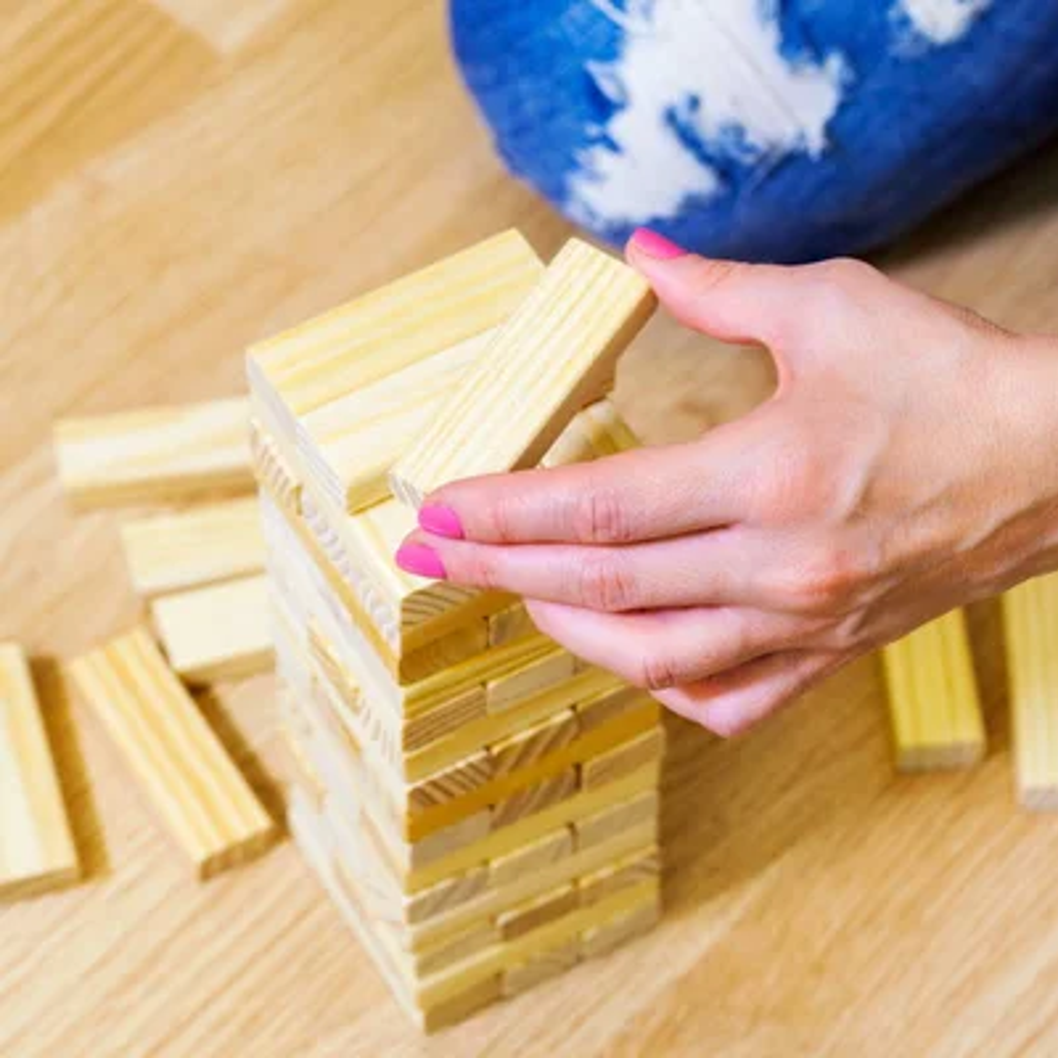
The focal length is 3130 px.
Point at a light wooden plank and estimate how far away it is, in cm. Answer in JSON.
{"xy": [390, 329], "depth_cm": 69.9}
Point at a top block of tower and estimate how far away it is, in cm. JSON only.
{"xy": [530, 374], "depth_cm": 67.6}
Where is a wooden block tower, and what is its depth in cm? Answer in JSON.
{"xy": [448, 678], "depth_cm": 70.3}
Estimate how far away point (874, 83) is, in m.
0.921
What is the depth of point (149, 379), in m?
0.936
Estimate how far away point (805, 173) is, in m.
0.934
